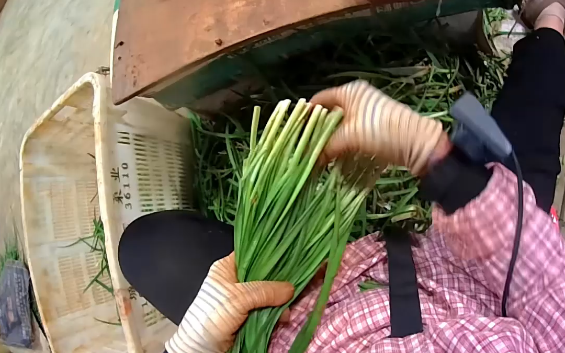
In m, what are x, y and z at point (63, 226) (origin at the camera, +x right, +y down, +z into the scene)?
(-0.680, 0.120, 0.815)

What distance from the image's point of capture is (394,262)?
354 mm

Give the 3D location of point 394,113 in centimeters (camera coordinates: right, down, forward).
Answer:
(10.0, -6.0, 27.9)

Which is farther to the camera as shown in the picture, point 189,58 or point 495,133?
point 189,58

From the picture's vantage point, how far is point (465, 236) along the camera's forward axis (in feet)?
0.833

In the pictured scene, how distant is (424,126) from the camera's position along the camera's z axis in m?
0.270

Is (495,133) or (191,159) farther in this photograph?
(191,159)

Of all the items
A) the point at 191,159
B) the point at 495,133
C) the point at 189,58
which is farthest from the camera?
the point at 191,159

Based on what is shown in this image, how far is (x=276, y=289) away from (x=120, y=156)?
1.507 ft

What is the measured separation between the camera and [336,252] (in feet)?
1.073

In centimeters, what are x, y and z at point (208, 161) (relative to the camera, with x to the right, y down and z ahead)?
(-17.5, -3.9, 75.0)

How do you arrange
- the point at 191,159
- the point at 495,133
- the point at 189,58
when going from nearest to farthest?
1. the point at 495,133
2. the point at 189,58
3. the point at 191,159

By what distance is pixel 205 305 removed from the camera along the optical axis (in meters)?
0.285

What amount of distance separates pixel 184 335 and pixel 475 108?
0.344 metres

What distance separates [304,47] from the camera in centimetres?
53.6

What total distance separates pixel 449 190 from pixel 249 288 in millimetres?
215

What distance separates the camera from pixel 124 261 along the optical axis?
1.383 feet

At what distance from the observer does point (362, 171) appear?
35.3 centimetres

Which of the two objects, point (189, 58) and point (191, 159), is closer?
point (189, 58)

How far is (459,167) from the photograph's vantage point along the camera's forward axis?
0.852 ft

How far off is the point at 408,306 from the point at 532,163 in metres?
0.327

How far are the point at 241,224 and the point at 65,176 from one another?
850mm

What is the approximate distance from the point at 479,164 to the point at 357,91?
136 millimetres
